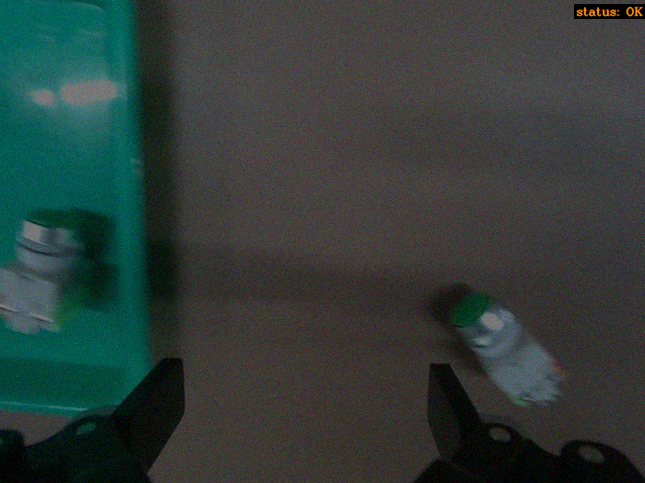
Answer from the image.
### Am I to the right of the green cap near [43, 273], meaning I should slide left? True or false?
true

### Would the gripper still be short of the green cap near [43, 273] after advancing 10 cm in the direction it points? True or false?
false

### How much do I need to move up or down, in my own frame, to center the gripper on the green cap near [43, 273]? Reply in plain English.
I'd say 3.6 cm up.

